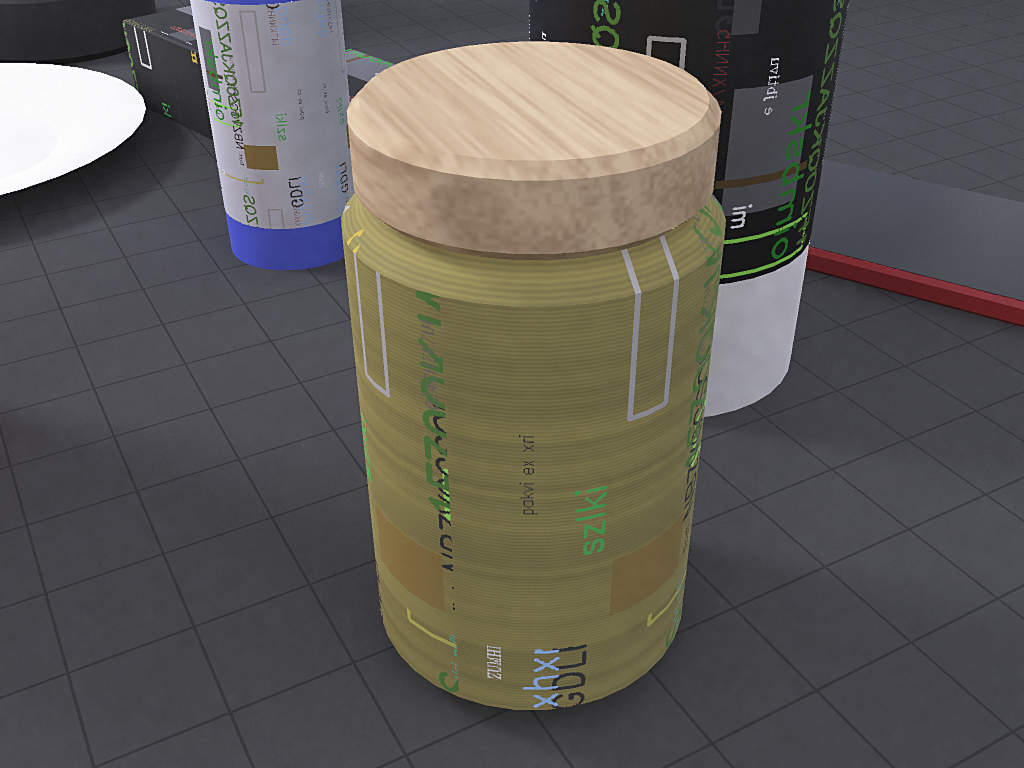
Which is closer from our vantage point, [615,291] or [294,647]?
[615,291]

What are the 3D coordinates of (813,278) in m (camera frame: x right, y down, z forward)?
(0.098, -0.034, 0.352)

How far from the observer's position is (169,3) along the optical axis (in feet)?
2.077

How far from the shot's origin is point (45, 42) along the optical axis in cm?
52.9

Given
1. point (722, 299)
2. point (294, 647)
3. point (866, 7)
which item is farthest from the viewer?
point (866, 7)

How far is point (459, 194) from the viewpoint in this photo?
149 mm

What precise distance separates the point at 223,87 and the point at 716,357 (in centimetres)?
16.9

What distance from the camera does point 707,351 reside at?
180 mm

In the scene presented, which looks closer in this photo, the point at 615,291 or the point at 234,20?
the point at 615,291

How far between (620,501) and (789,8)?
0.396ft

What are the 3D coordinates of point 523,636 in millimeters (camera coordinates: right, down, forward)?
(2, 44, 191)

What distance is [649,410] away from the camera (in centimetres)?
17.1

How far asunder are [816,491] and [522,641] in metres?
0.103

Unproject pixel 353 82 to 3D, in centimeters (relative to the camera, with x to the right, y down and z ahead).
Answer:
(-5.8, -11.1, 40.0)

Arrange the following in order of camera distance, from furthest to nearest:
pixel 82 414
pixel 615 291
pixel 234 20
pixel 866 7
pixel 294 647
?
pixel 866 7 > pixel 234 20 > pixel 82 414 > pixel 294 647 > pixel 615 291

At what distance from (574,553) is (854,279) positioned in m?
0.203

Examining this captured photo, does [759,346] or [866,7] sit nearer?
[759,346]

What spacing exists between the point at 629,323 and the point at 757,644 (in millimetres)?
95

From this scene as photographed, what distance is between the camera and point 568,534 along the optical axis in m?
0.178

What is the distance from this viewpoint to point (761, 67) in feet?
0.779

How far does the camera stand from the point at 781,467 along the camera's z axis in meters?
0.271

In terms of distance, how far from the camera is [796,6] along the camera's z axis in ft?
0.765

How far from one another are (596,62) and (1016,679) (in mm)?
145
